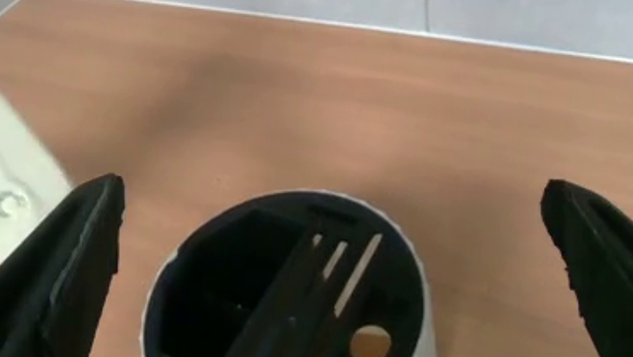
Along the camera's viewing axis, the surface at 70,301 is 9.3 centimeters out.
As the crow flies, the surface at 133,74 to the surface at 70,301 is 81.7 centimeters.
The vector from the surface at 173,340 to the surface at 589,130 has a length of 48.8 centimeters.
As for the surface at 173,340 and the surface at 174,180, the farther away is the surface at 174,180.
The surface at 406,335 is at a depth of 25.4 centimeters.
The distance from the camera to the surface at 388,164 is 61.9 centimeters.
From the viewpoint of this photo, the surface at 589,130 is 58.7 centimeters away.
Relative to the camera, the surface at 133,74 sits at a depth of 85.4 centimeters.
